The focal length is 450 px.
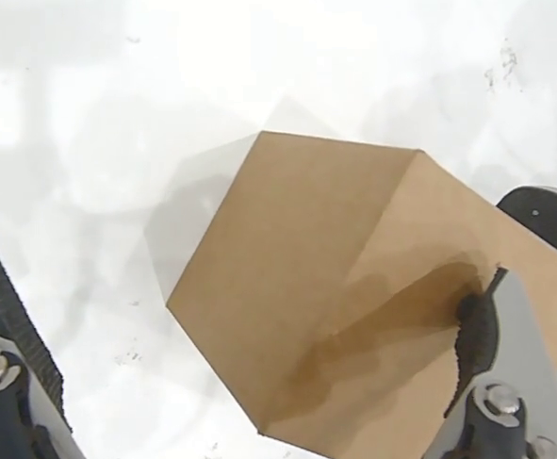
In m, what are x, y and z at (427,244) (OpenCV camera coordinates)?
(0.038, 0.004, 0.119)

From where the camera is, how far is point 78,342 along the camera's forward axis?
0.528 ft

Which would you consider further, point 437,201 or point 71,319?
point 71,319

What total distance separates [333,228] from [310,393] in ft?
0.143

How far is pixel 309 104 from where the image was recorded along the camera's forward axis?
187 millimetres

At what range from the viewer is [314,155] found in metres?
0.145

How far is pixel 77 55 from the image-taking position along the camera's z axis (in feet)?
0.453

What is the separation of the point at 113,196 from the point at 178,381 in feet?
0.278

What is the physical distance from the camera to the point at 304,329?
0.378 feet

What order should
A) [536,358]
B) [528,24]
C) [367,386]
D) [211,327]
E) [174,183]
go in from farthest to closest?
[528,24] → [174,183] → [211,327] → [367,386] → [536,358]

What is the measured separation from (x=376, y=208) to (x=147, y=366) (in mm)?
117

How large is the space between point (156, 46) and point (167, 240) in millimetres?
68

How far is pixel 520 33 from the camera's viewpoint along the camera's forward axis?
0.786 ft

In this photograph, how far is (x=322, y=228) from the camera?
0.127 metres

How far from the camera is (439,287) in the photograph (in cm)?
12.4

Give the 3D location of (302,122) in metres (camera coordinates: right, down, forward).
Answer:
(0.009, -0.043, 0.187)

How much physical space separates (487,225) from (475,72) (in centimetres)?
13.3

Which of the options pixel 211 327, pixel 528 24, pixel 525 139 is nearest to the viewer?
pixel 211 327

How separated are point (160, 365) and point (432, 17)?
0.192m

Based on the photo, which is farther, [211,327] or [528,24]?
[528,24]

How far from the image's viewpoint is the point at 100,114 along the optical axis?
0.478 ft

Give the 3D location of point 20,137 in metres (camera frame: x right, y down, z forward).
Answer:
(-0.081, -0.029, 0.135)

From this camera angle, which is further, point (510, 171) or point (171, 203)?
point (510, 171)
